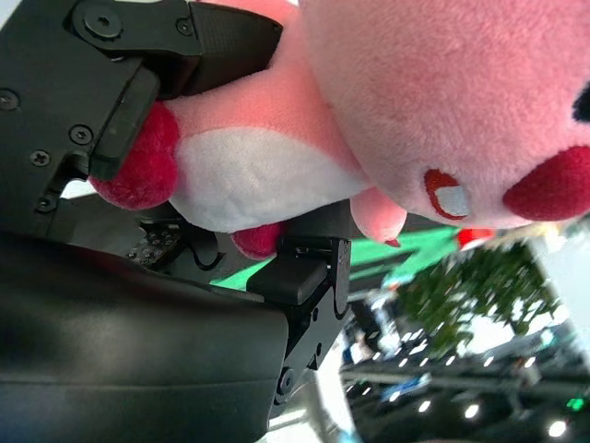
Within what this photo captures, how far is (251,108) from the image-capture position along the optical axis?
0.09 m

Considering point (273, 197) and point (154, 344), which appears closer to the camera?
point (154, 344)

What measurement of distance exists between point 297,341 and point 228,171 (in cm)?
5.5

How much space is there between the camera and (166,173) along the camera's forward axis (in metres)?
0.08

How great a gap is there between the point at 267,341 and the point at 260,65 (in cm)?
6.7

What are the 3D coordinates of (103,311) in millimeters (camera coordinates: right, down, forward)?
(-30, 14, 56)

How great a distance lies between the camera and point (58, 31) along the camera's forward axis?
0.06 m

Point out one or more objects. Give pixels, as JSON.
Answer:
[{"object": "doll", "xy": [442, 102]}]

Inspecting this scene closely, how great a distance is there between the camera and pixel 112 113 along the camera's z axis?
0.07 m

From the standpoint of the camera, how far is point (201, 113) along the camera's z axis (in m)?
0.08

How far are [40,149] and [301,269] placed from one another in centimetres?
7.8

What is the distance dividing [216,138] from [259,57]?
25 mm

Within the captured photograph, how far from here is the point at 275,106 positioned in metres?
0.09

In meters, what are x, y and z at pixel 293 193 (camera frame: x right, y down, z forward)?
(-0.001, -0.008, 0.093)

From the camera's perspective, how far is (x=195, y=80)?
84mm

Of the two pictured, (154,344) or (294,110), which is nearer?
(154,344)

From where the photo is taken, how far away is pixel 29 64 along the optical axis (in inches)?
2.41

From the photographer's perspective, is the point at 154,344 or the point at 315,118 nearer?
the point at 154,344
